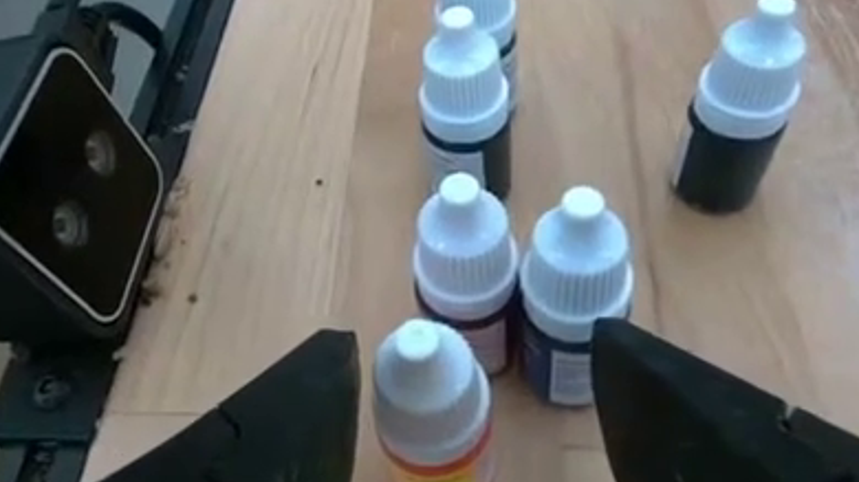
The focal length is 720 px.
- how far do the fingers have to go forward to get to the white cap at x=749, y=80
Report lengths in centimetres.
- Approx. 3.3 cm.
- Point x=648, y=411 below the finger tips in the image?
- Yep.
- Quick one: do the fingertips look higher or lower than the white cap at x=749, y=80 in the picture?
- Lower.
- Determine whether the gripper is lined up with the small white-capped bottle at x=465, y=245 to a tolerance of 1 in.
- Yep.
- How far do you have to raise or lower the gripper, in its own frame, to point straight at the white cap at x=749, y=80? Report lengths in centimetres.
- Up by 3.5 cm.
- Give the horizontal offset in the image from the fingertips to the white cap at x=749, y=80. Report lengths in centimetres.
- Right by 5.0 cm.
